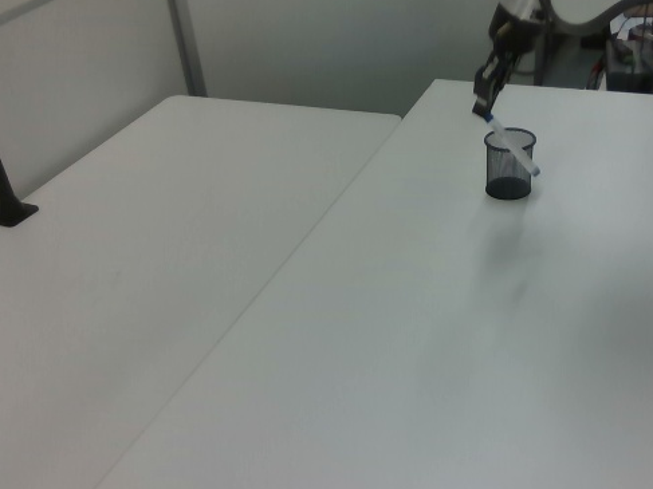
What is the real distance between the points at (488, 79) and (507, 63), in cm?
4.6
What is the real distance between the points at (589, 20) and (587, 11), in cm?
1.3
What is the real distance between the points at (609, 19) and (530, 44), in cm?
19.3
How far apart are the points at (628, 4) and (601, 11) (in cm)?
3.1
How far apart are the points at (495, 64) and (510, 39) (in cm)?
4.3
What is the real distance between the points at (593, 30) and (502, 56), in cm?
19.5
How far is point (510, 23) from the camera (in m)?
1.141
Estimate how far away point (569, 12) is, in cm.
97.8
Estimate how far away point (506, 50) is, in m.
1.158
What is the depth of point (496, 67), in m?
1.176
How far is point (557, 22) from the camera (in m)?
1.006
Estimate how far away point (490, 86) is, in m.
1.184
